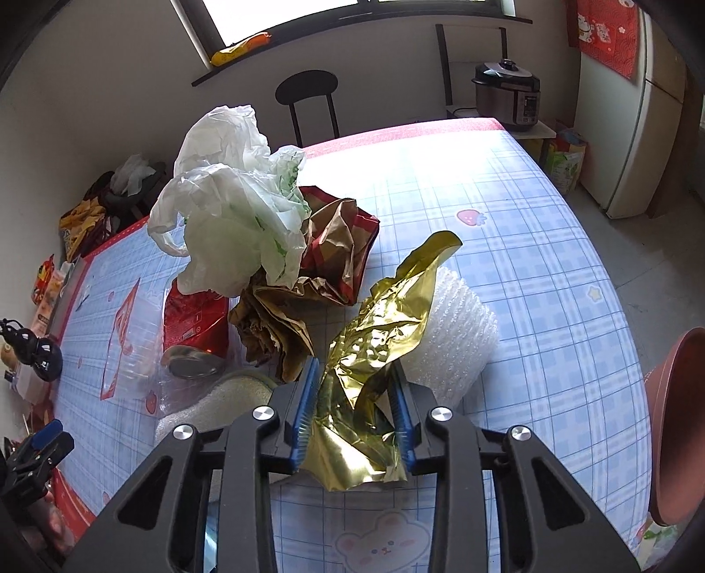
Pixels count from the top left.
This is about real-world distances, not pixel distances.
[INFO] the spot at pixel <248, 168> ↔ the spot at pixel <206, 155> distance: 2.8 centimetres.
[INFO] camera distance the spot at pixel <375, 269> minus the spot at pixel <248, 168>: 10.6 centimetres.
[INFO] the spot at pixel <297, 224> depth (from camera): 14.8 centimetres.
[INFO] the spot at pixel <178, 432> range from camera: 6.2 centimetres.
